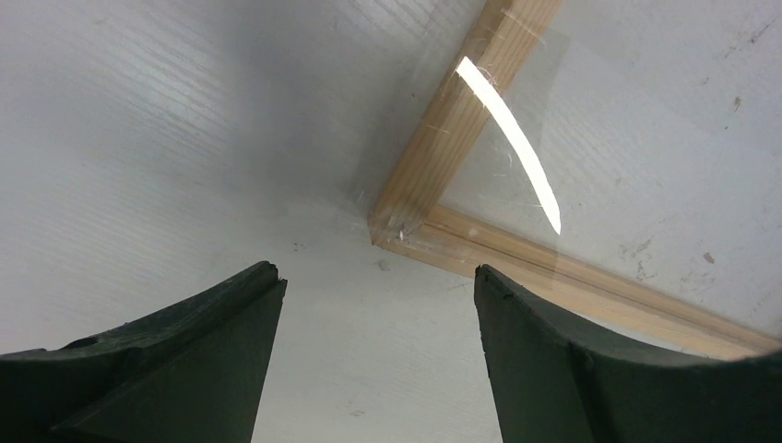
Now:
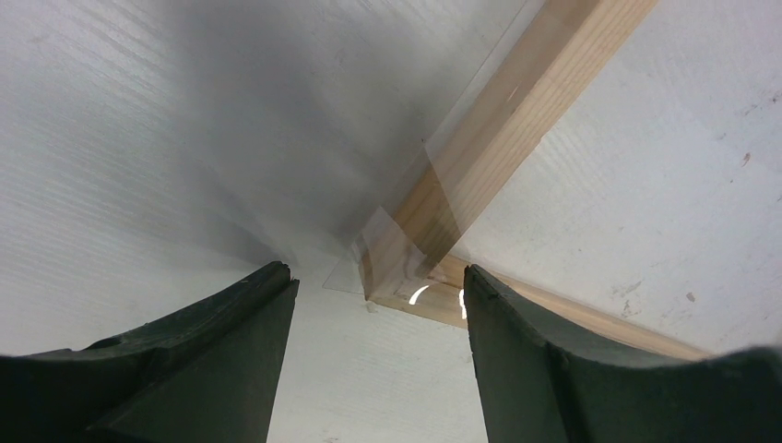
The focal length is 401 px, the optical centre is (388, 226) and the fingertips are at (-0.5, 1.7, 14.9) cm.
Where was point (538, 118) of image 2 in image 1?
[506, 58]
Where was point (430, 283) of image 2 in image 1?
[430, 230]
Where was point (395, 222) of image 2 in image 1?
[393, 175]
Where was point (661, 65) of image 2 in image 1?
[628, 11]
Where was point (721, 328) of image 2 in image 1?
[751, 295]
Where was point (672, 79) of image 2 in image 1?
[642, 26]
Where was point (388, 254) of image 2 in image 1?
[388, 203]
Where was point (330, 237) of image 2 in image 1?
[336, 191]
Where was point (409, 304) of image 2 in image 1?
[413, 249]
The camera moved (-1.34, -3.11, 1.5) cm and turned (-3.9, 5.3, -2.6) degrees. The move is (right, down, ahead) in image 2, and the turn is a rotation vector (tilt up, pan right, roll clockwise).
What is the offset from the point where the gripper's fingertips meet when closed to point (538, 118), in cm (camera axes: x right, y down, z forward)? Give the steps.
Same point in image 1: (506, 58)
Lens distortion: small
Corrected for the turn = (506, 58) rotated by (3.9, -5.3, 2.6) degrees = (478, 34)
Shift in y = 34 - 118 = -84 px
Pixels from centre = 34 - 226 = -192 px
Depth = (focal length * move down - pixels from centre * move ahead) / shift = (401 * (-3.11) - (-192) * 1.5) / (-84) = (-1247.11 - (-288)) / (-84) = -959.11 / (-84) = 11.4 cm
Right of the camera = (x - centre x) * depth / focal length = (538 - 388) * 11.4 / 401 = 4.3 cm
Down from the camera = (y - centre y) * depth / focal length = (118 - 226) * 11.4 / 401 = -3.1 cm
Offset = (right, down, depth) - fingertips = (4.3, -3.1, 11.4) - (-0.5, 1.7, 14.9) = (4.8, -4.8, -3.5) cm
Between the fingers? no
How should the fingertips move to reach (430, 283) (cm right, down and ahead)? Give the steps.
Same point in image 1: (430, 230)
Lens distortion: small
Corrected for the turn = (430, 230) rotated by (3.9, -5.3, 2.6) degrees = (393, 204)
Shift in y = 204 - 283 = -79 px
Pixels from centre = 204 - 226 = -22 px
Depth = (focal length * move down - pixels from centre * move ahead) / shift = (401 * (-3.11) - (-22) * 1.5) / (-79) = (-1247.11 - (-33)) / (-79) = -1214.11 / (-79) = 15.4 cm
Right of the camera = (x - centre x) * depth / focal length = (430 - 388) * 15.4 / 401 = 1.6 cm
Down from the camera = (y - centre y) * depth / focal length = (283 - 226) * 15.4 / 401 = 2.2 cm
Offset = (right, down, depth) - fingertips = (1.6, 2.2, 15.4) - (-0.5, 1.7, 14.9) = (2.1, 0.5, 0.5) cm
Between the fingers? maybe
